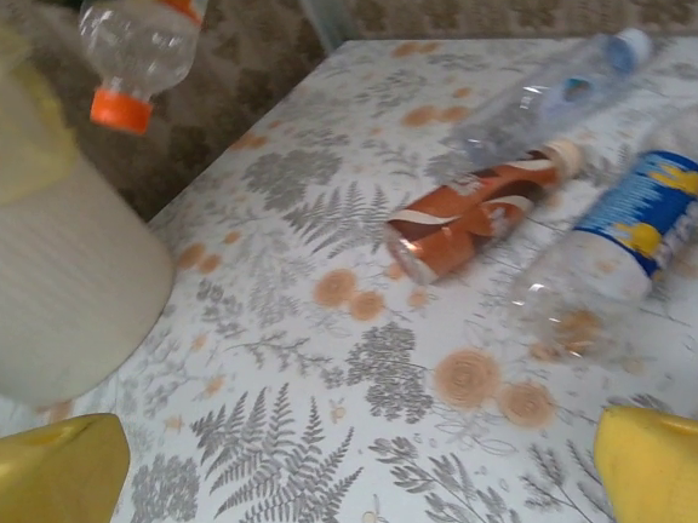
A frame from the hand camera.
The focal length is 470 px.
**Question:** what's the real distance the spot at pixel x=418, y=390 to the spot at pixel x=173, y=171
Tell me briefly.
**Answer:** My estimate is 550 millimetres.

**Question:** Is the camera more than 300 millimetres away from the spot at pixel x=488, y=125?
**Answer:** yes

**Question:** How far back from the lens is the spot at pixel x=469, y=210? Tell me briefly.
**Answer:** About 333 millimetres.

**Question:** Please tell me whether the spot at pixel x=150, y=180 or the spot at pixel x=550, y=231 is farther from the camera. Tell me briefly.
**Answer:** It would be the spot at pixel x=150, y=180.

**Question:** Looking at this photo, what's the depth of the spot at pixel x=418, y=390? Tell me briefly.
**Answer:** Depth: 320 millimetres.

